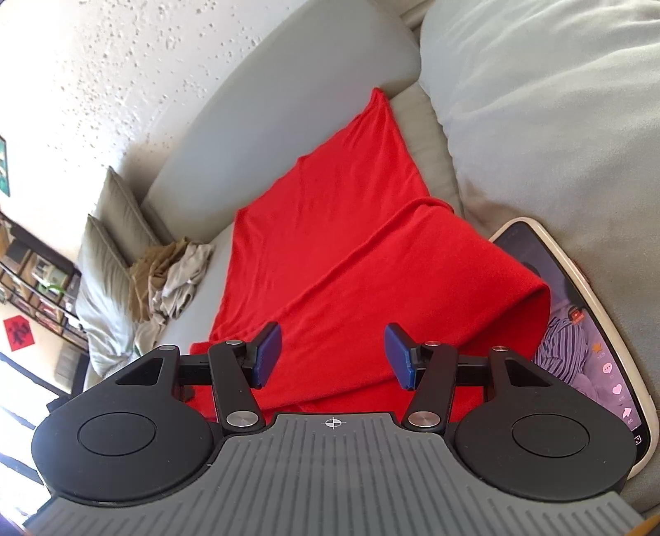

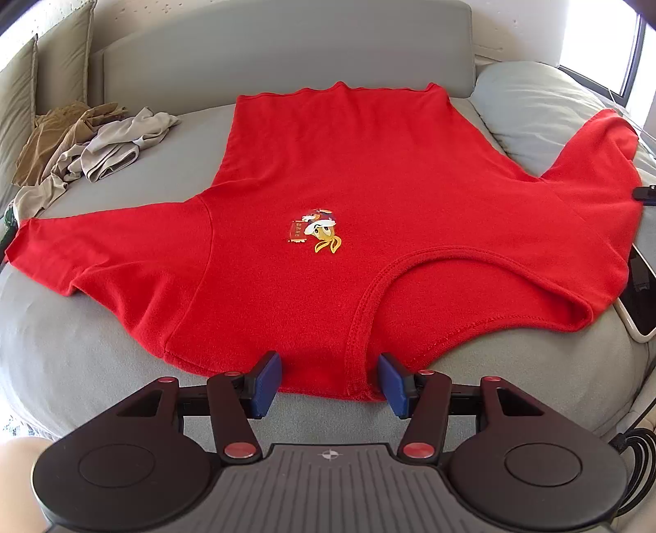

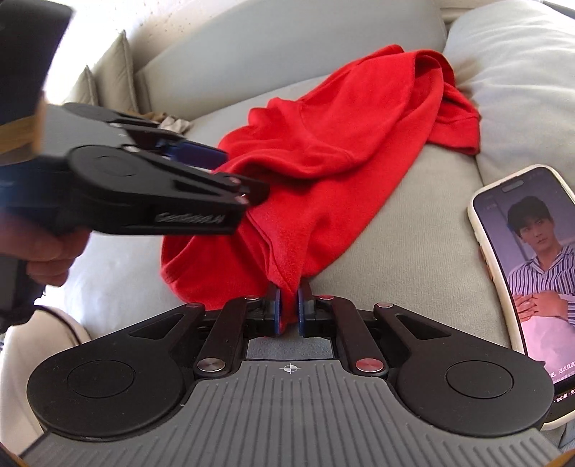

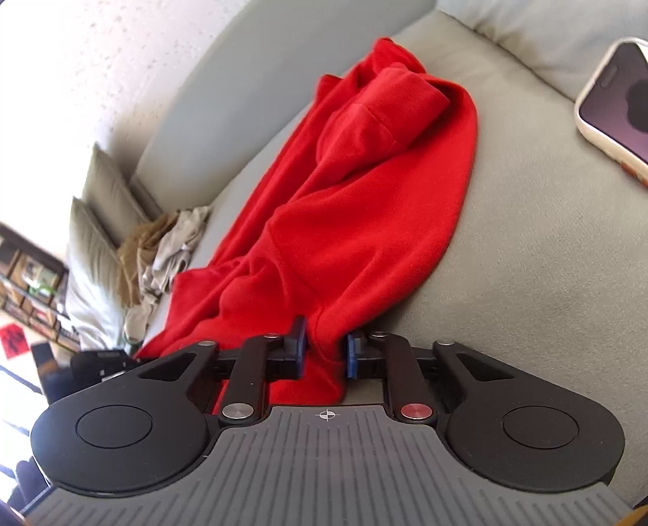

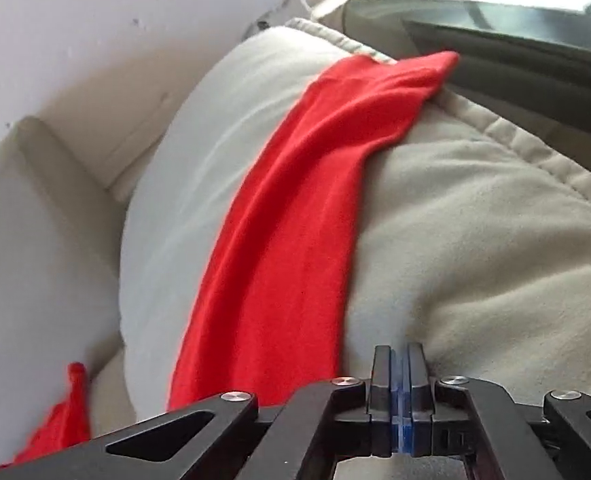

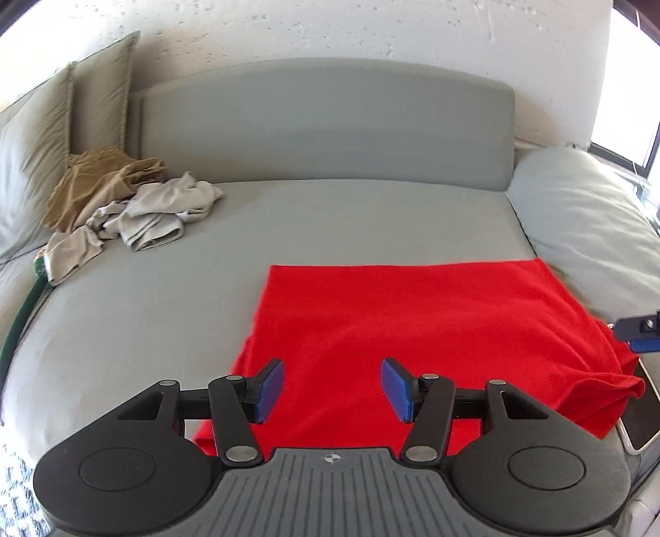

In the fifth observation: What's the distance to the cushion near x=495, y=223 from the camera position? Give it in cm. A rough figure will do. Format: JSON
{"result_cm": 17}
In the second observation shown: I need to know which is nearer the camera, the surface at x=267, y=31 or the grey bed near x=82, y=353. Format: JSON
{"result": "grey bed near x=82, y=353"}
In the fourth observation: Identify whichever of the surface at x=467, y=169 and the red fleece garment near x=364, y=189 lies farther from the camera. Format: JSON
{"result": "red fleece garment near x=364, y=189"}
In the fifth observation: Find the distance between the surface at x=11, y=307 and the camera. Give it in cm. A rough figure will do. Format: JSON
{"result_cm": 49}
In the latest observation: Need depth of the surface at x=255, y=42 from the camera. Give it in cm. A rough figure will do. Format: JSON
{"result_cm": 54}
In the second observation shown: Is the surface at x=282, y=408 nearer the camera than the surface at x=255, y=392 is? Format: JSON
{"result": false}
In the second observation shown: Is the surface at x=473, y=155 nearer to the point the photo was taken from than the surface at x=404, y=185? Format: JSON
{"result": false}
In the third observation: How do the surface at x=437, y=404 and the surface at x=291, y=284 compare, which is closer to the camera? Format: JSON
{"result": "surface at x=437, y=404"}
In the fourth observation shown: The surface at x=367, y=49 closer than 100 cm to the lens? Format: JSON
{"result": true}
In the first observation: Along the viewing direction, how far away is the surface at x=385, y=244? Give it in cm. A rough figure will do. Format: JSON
{"result_cm": 25}
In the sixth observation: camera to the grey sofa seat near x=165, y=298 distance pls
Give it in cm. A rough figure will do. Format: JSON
{"result_cm": 34}
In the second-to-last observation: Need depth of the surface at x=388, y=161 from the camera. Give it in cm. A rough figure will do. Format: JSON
{"result_cm": 22}
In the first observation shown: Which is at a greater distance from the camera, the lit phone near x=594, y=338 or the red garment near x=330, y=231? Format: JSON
{"result": "red garment"}
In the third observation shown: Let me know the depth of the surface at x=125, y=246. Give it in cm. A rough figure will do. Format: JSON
{"result_cm": 29}
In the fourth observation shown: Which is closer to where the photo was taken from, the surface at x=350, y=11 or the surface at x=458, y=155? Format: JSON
{"result": "surface at x=458, y=155"}
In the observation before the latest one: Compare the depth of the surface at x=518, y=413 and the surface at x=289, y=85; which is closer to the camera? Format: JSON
{"result": "surface at x=518, y=413"}
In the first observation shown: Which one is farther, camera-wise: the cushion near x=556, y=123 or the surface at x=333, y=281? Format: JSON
{"result": "surface at x=333, y=281"}
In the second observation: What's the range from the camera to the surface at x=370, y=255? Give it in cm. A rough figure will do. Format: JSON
{"result_cm": 21}
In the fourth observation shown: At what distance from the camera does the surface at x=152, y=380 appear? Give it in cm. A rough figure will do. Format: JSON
{"result_cm": 6}
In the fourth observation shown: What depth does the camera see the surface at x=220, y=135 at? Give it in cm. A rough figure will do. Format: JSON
{"result_cm": 59}
